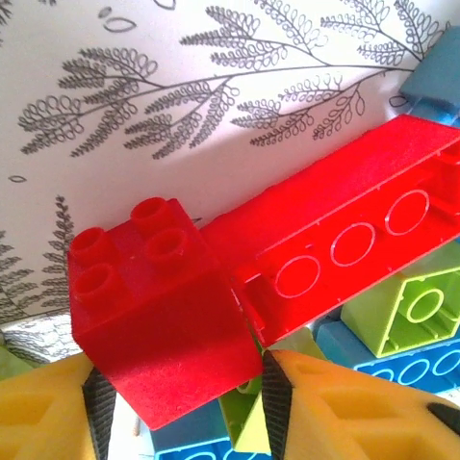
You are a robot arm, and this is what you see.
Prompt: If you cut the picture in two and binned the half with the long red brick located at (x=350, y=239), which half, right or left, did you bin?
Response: Right.

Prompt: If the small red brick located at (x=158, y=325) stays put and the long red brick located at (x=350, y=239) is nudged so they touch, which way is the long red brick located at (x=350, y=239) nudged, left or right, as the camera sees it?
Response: Left.

